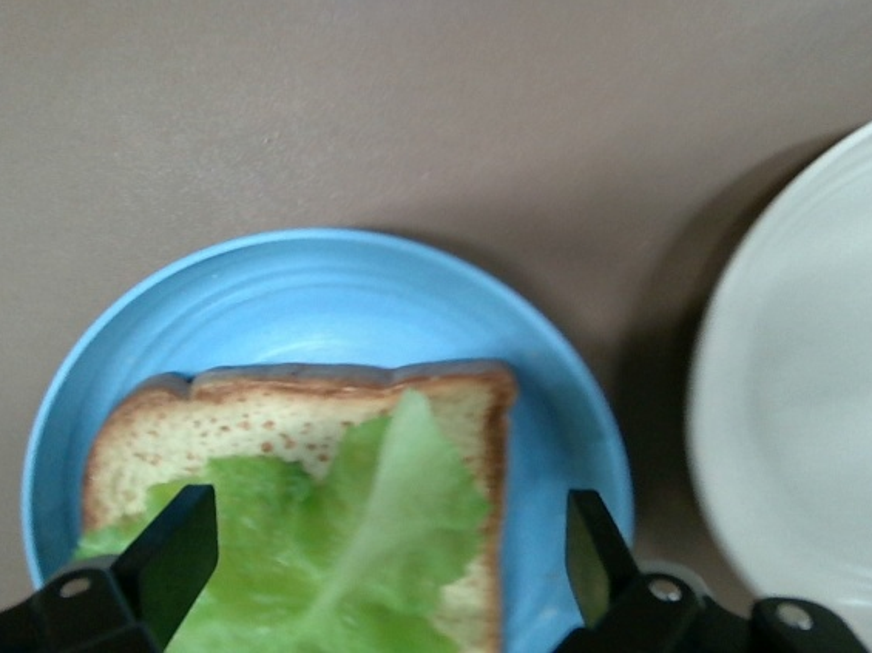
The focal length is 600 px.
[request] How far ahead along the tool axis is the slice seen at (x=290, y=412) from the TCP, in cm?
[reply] 3.0 centimetres
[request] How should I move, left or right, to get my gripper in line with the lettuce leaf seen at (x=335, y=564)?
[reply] left
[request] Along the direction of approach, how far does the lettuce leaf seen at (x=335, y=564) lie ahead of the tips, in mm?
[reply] 11 millimetres
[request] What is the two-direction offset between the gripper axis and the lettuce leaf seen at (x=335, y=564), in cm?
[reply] left: 2.0 centimetres, down: 2.5 centimetres
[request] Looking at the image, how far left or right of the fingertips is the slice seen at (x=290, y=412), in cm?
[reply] left: 3.6 centimetres
